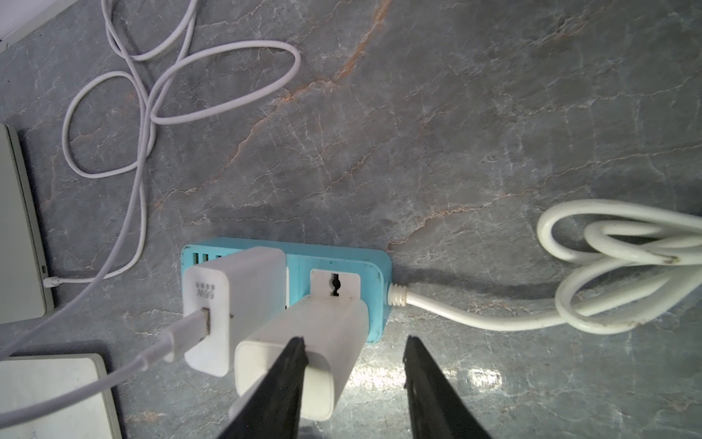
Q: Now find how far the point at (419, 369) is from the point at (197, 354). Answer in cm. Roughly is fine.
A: I get 11 cm.
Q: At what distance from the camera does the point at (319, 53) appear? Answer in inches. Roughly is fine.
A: Estimated at 7 in.
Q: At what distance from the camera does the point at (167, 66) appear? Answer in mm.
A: Its depth is about 218 mm.
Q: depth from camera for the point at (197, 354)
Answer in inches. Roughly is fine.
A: 5 in or so.
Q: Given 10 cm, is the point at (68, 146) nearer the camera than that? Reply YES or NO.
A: NO
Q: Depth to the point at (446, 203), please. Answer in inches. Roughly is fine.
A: Its depth is about 6 in.
